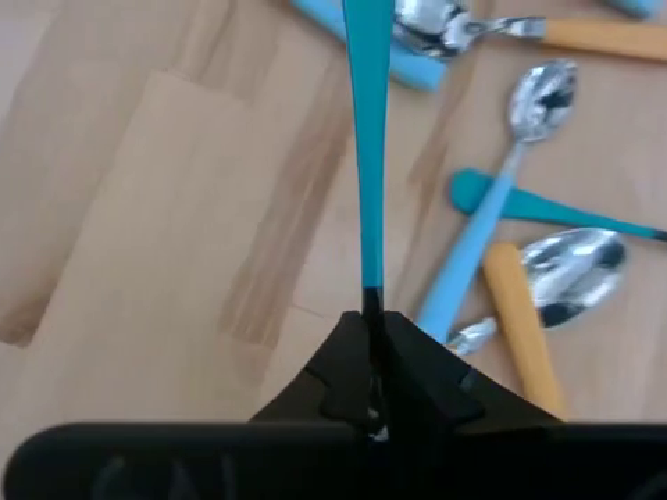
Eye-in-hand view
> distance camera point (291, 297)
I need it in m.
0.199
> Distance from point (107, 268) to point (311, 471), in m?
0.177
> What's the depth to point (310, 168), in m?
0.207
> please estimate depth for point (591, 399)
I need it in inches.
8.7
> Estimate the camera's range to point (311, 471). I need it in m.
0.035
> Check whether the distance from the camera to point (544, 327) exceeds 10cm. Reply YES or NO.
YES
